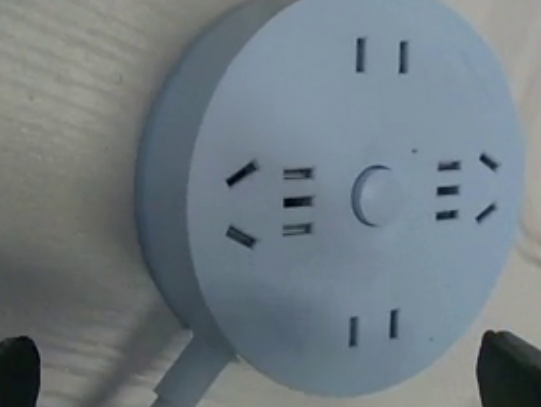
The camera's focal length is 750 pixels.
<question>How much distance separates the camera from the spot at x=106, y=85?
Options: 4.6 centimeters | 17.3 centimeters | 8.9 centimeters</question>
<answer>17.3 centimeters</answer>
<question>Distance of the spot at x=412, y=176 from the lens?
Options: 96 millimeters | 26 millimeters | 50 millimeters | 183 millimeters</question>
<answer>183 millimeters</answer>
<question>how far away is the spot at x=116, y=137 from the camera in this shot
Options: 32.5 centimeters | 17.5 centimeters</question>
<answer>17.5 centimeters</answer>
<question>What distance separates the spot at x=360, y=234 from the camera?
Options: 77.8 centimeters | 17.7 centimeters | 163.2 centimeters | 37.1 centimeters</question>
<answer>17.7 centimeters</answer>
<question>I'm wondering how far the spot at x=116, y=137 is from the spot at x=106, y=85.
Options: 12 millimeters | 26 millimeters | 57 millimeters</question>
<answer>12 millimeters</answer>
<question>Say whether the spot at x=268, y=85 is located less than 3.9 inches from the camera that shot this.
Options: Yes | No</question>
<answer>No</answer>
